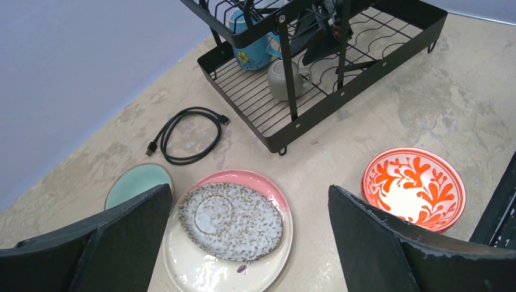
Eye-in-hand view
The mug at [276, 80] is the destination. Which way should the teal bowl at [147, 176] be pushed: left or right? Right.
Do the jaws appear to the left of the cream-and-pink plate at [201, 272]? No.
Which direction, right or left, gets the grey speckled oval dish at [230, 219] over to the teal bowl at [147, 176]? Left.
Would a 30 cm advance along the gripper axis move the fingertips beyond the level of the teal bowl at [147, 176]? Yes.
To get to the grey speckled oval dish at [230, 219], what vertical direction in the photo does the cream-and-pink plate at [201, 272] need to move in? Up.
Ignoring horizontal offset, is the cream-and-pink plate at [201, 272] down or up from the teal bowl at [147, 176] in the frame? Down.
